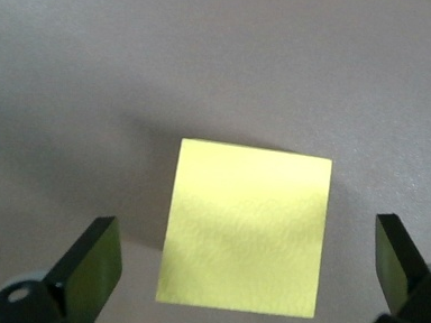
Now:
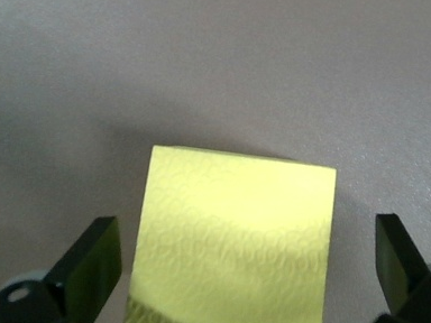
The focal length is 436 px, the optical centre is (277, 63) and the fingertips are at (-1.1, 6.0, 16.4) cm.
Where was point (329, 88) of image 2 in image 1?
[326, 89]
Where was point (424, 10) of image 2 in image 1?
[411, 22]
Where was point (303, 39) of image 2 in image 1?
[304, 46]
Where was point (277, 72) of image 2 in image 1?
[281, 75]
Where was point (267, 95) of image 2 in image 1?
[272, 95]
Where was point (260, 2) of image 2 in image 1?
[267, 12]
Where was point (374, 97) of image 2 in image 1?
[365, 98]
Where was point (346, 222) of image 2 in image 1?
[339, 207]
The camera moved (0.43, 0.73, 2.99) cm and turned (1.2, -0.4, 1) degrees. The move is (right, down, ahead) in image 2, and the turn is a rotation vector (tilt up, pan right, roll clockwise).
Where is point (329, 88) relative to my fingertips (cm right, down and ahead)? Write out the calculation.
In image 1: (326, 89)
Lens distortion: small
With the camera's turn undone = (326, 89) rotated by (-1.2, 0.4, -1) degrees = (330, 97)
Shift in y = 97 - 88 = 9 px, too small to triangulate
Estimated depth ≈ 21.0 cm
Right of the camera = (x - centre x) × depth / focal length = (329 - 277) × 21.0 / 436 = 2.5 cm
Down from the camera = (y - centre y) × depth / focal length = (88 - 63) × 21.0 / 436 = 1.2 cm
Offset = (right, down, depth) - fingertips = (2.5, 1.2, 21.0) - (-1.1, 6.0, 16.4) = (3.6, -4.8, 4.6) cm
Between the fingers? no
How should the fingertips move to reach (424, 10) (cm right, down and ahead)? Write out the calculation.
In image 1: (411, 22)
Lens distortion: small
With the camera's turn undone = (411, 22) rotated by (-1.2, 0.4, -1) degrees = (413, 29)
Shift in y = 29 - 10 = 19 px
Pixels from centre = 29 - 63 = -34 px
Depth = (focal length × move down - pixels from centre × move ahead) / shift = (436 × 0.73 - (-34) × 2.99) / 19 = (318.28 - (-101.66)) / 19 = 419.94 / 19 = 22.1 cm
Right of the camera = (x - centre x) × depth / focal length = (424 - 277) × 22.1 / 436 = 7.5 cm
Down from the camera = (y - centre y) × depth / focal length = (10 - 63) × 22.1 / 436 = -2.7 cm
Offset = (right, down, depth) - fingertips = (7.5, -2.7, 22.1) - (-1.1, 6.0, 16.4) = (8.6, -8.7, 5.7) cm
Between the fingers? no
